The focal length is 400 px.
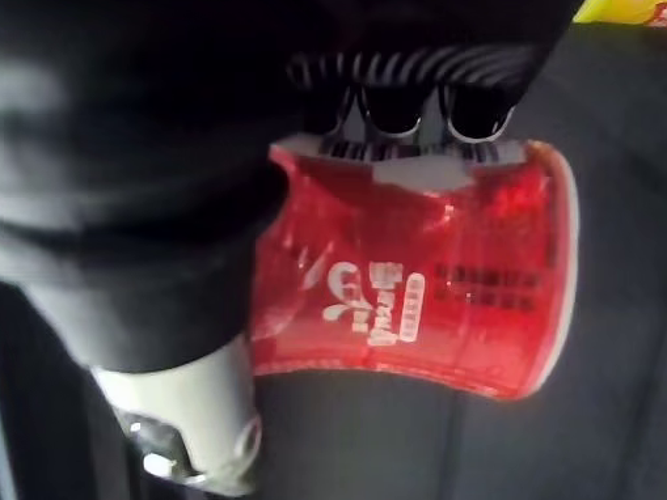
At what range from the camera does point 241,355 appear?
0.227 ft

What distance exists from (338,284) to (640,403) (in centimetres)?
42.4

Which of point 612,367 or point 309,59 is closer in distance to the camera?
point 309,59

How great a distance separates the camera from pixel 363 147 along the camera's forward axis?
101 mm

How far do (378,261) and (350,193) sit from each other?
0.016 meters

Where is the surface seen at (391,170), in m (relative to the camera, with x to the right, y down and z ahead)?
(0.013, -0.018, 0.092)

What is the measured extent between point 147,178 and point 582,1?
71mm

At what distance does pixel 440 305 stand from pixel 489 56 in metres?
0.049

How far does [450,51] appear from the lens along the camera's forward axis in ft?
0.232

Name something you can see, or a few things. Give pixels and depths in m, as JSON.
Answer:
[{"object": "red tub", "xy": [444, 280], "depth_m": 0.087}]

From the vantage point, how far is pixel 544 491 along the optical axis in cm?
38.4

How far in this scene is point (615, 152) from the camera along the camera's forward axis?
344mm

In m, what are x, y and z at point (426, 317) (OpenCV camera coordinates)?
(0.021, 0.015, 0.088)

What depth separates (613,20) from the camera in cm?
23.7

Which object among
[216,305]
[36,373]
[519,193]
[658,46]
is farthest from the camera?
[658,46]

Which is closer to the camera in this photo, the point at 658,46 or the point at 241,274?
the point at 241,274

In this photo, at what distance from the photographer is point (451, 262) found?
8.7 centimetres

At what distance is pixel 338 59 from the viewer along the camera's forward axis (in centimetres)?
7.2
